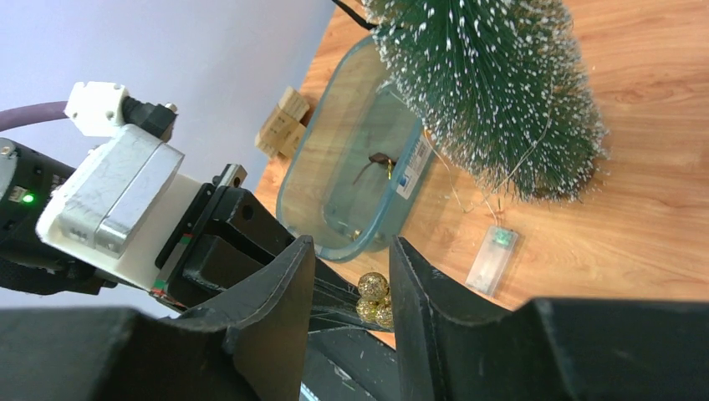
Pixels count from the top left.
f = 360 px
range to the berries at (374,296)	193mm
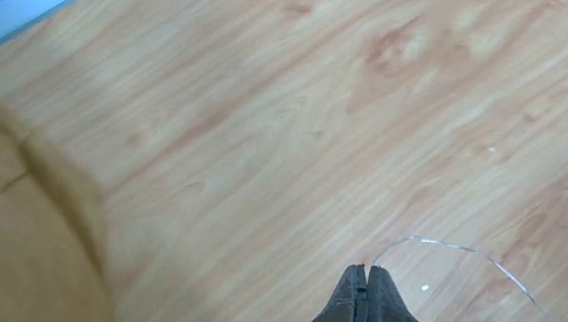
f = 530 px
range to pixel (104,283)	347mm
